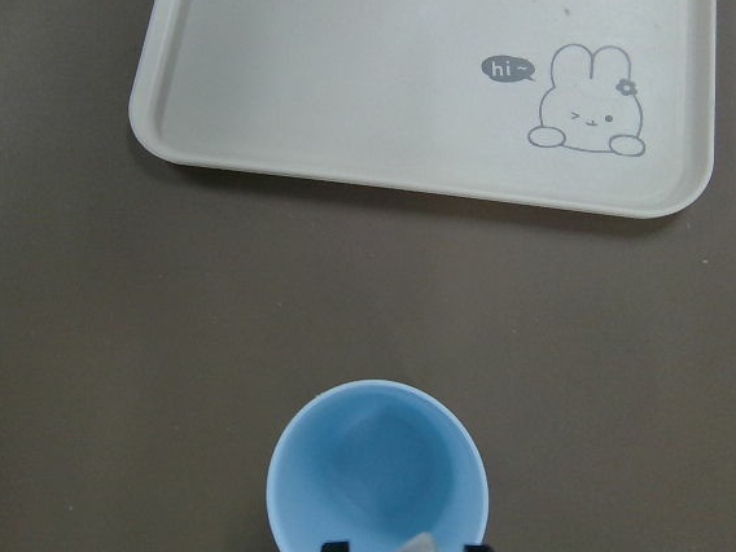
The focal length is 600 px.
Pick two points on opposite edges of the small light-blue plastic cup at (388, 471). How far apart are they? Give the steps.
Real span ≈ 7.5 cm
Opposite edges: (268, 471), (483, 471)
Span in the image = 483 − 268 = 215 px
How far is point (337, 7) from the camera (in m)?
0.346
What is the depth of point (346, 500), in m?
0.274
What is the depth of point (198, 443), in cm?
29.6
